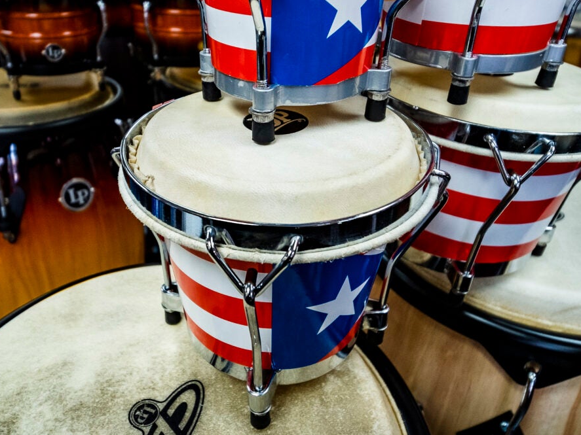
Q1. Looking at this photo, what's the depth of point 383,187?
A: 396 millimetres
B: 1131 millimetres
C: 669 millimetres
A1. A

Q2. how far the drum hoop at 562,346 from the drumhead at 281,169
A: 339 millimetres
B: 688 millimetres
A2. A

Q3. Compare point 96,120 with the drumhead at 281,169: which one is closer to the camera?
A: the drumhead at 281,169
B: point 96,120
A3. A

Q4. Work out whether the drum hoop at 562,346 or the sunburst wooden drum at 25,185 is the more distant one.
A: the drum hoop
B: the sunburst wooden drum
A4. B

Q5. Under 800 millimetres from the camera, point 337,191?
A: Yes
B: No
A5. A

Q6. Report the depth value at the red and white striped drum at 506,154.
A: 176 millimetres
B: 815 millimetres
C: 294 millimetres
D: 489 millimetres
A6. D

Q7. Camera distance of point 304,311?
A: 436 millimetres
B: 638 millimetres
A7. A

